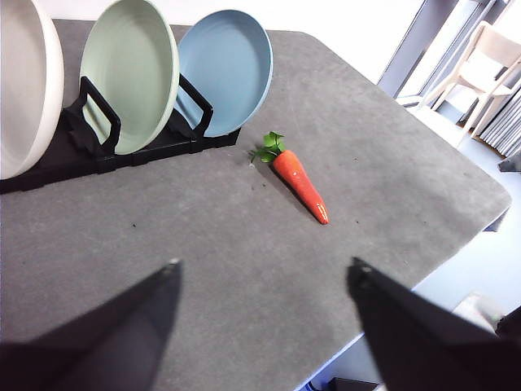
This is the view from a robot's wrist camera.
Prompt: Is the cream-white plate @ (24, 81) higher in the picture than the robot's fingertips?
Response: yes

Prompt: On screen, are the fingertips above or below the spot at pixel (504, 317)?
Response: above

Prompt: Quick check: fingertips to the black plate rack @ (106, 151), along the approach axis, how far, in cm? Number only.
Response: 36.3

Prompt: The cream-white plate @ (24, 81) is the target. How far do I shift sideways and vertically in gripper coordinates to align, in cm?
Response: left 27.1, up 4.6

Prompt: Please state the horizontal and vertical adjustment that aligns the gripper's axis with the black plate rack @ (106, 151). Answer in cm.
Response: left 21.1, down 4.4

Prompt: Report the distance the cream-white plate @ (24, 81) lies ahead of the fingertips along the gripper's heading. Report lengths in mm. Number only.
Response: 320

